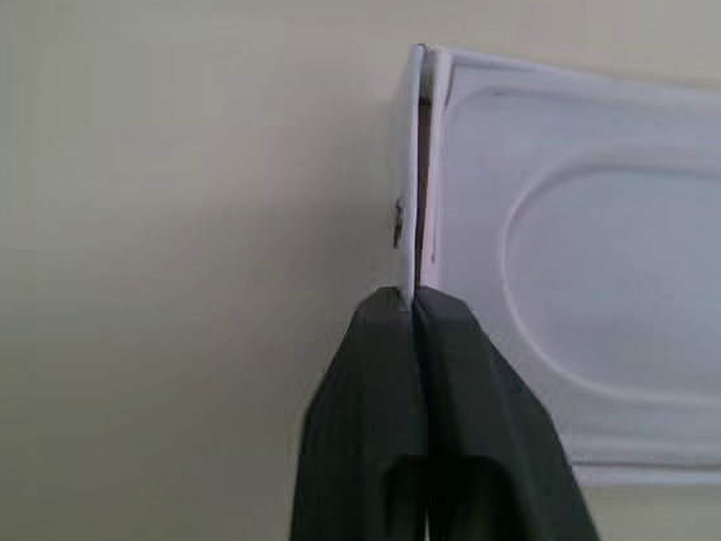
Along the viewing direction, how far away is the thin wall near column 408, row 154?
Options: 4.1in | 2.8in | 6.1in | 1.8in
4.1in
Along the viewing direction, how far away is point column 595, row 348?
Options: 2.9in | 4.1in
4.1in
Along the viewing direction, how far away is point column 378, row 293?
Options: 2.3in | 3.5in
3.5in
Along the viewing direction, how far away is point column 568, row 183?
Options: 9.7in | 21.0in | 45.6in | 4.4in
4.4in
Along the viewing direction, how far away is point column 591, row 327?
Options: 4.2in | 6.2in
4.2in
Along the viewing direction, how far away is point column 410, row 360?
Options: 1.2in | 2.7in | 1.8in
2.7in
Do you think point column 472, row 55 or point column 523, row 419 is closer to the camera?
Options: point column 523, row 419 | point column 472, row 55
point column 523, row 419
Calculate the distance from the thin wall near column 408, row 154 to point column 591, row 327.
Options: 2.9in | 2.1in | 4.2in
2.1in
